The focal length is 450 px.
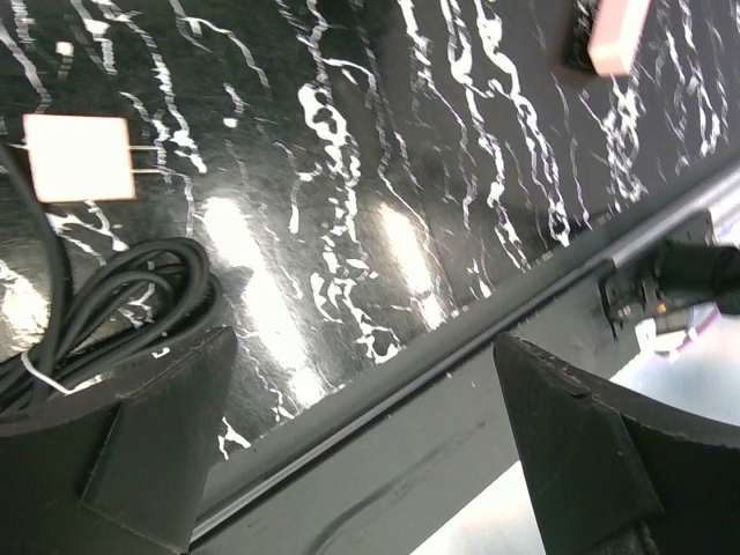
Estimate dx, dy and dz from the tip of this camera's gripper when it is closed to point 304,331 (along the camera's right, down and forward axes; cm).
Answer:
(-4.5, 1.5, 16.7)

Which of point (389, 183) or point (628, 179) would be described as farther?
point (628, 179)

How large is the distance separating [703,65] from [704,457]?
61.8 centimetres

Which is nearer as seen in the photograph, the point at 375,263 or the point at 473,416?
the point at 375,263

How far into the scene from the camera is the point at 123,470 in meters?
0.08

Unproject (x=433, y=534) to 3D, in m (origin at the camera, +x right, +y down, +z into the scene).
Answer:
(0.052, 0.215, 0.381)

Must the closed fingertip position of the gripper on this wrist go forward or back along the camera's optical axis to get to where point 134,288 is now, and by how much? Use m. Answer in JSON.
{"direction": "forward", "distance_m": 0.108}

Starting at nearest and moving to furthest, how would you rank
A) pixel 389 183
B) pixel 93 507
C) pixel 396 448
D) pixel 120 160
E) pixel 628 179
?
pixel 93 507, pixel 120 160, pixel 389 183, pixel 396 448, pixel 628 179

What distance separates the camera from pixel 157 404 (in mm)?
94

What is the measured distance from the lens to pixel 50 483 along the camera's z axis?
6.3 centimetres

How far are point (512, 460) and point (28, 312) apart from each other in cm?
39.0

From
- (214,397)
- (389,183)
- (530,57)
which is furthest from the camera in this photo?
(530,57)

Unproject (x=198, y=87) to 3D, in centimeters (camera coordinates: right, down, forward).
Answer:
(-10.5, -11.7, 27.0)

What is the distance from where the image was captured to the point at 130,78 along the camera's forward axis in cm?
25.3

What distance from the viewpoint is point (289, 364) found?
313 mm

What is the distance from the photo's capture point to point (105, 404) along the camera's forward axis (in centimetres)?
8.0

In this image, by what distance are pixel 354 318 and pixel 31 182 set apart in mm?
209

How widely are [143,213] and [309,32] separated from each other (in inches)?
6.27

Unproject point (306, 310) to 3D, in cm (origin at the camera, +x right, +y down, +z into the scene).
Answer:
(-4.5, 2.0, 31.5)

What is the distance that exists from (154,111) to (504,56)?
0.912ft

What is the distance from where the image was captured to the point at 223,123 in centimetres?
27.9

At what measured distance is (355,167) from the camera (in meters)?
0.32

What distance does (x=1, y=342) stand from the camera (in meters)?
0.24

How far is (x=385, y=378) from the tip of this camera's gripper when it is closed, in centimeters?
21.2

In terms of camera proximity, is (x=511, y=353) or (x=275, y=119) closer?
(x=511, y=353)

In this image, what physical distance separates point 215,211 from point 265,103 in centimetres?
7.7

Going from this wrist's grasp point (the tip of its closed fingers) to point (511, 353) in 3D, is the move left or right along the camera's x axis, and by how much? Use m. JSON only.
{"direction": "right", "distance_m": 0.043}
